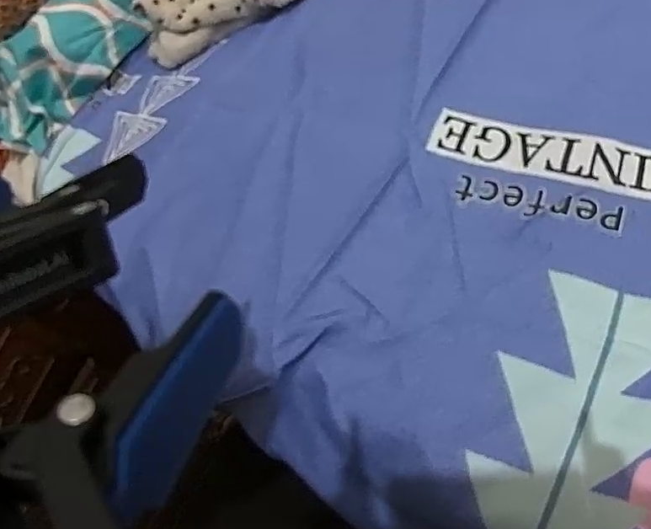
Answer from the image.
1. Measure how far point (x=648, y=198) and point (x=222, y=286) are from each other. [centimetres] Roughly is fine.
26 cm
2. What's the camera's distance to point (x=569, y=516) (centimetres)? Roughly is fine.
19 cm
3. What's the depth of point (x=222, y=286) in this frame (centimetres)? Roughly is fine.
32 cm
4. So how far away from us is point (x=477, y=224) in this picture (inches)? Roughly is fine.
11 in
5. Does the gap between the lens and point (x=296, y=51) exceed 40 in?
No
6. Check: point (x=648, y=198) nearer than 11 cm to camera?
No
